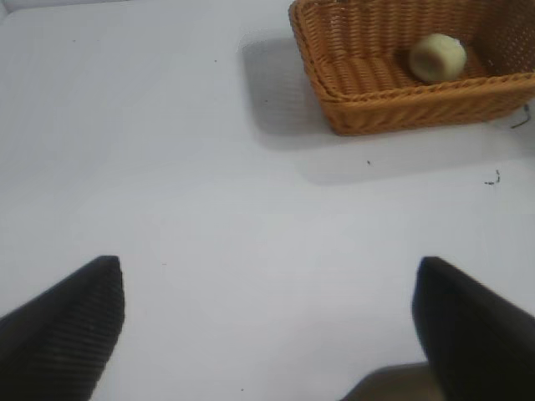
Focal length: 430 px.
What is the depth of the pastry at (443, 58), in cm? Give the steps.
Real size ≈ 6.0 cm
Opposite edges: (408, 58), (466, 58)
Size in pixels = 466 − 408 = 58 px
Depth = focal length × real size ÷ size in pixels = 430 × 6.0 ÷ 58 = 44.5 cm
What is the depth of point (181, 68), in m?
0.516
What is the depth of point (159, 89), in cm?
49.4
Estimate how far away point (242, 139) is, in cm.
44.9
